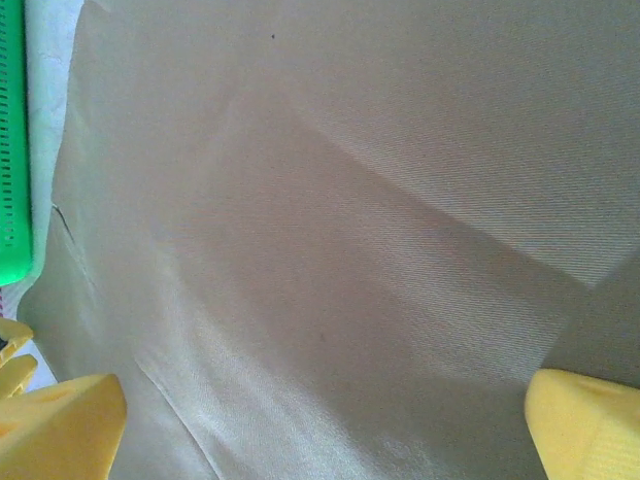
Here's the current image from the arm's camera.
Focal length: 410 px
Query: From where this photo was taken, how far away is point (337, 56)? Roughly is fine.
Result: approx. 13 centimetres
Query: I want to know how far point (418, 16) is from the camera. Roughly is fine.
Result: approx. 11 centimetres
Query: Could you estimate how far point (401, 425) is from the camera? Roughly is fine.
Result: approx. 12 centimetres
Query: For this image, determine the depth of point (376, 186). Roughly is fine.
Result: approx. 13 centimetres
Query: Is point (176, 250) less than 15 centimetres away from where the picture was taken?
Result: no
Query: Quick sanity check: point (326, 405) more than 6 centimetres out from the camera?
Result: yes
